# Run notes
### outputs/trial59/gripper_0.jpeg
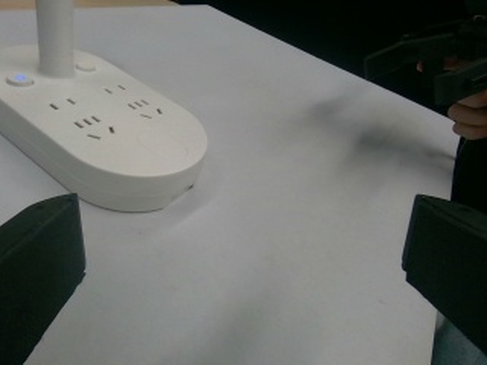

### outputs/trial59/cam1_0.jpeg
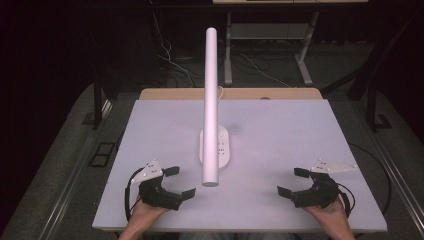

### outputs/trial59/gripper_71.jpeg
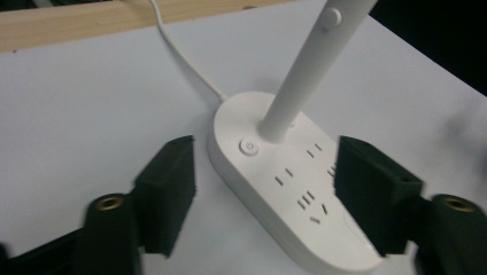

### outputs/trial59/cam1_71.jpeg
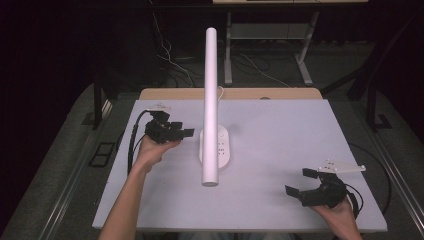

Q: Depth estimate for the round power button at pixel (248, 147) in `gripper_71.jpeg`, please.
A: around 0.201 m
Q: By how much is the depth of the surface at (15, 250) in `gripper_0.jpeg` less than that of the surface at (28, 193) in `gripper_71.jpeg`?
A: 0.111 m
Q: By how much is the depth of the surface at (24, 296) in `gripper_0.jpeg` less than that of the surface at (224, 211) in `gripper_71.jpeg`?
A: 0.139 m
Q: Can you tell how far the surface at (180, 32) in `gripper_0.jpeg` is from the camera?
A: around 0.469 m
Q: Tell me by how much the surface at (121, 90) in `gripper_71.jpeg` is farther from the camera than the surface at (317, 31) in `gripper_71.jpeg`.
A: around 0.103 m
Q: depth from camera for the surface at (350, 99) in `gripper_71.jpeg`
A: around 0.336 m
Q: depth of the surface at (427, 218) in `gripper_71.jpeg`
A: around 0.064 m
